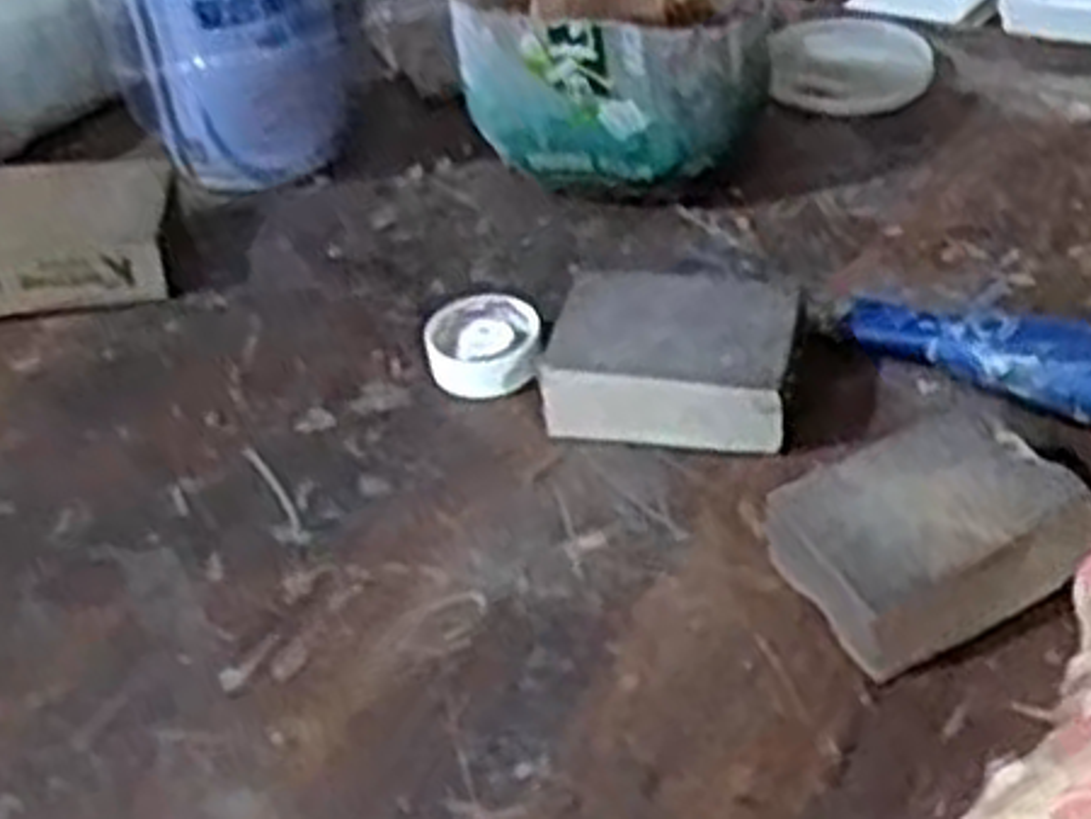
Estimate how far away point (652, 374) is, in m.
0.481
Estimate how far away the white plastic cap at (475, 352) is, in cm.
51.3
